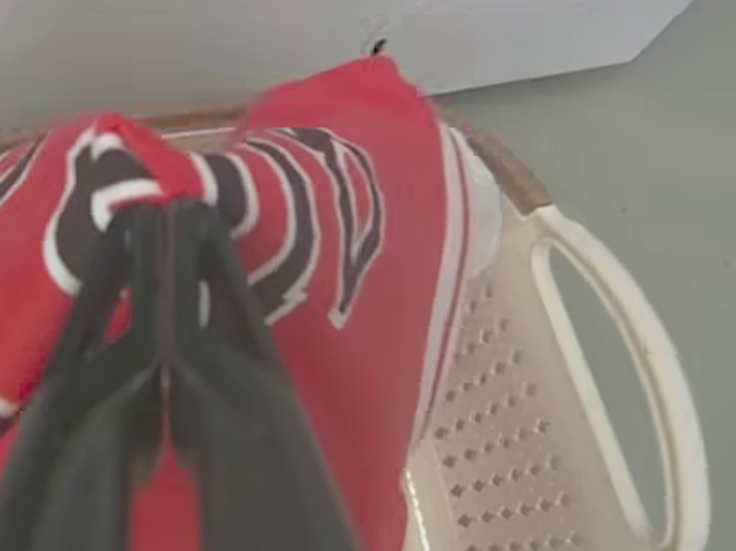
Pixel (731, 362) appears at a camera distance of 483 millimeters.
Along the camera's viewing axis, pixel (350, 241) is 133 millimeters out.
The z-distance from the camera to pixel (555, 25) is 412 millimeters.
The camera sees pixel (309, 52) at a depth of 373 millimeters.
Behind pixel (203, 50), at a greater camera distance, sits pixel (703, 119), by 183 millimeters.
The range from the camera to pixel (699, 218) is 507 millimeters.
A string stretched from pixel (309, 52) to pixel (731, 362) would measure 266 millimeters.
